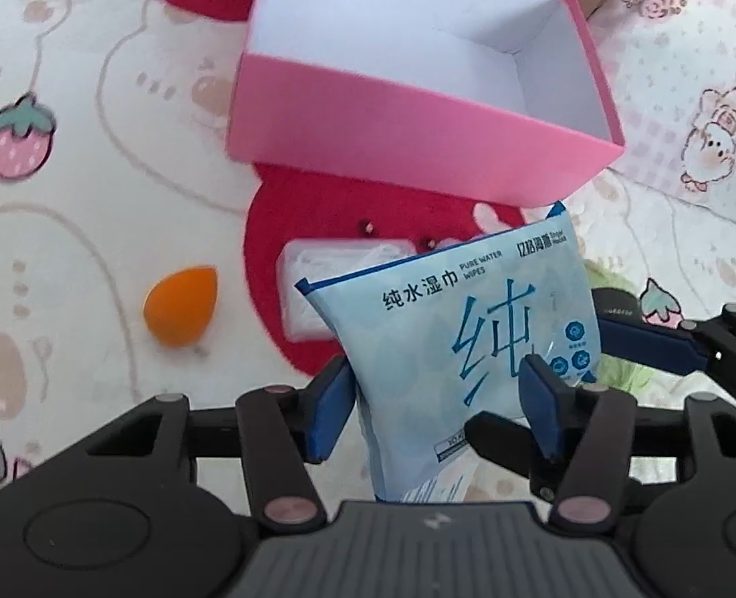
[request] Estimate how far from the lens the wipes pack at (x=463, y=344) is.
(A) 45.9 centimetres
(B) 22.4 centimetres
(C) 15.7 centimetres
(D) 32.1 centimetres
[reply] C
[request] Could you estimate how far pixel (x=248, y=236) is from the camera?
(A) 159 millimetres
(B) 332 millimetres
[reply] B
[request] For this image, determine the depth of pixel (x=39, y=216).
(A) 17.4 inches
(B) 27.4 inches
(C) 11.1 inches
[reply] C
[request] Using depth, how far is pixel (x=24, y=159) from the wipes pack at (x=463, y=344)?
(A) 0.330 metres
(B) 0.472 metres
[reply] A
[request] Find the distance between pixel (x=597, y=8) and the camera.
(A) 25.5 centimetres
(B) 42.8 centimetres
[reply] B
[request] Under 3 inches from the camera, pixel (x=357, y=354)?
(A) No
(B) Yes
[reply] A
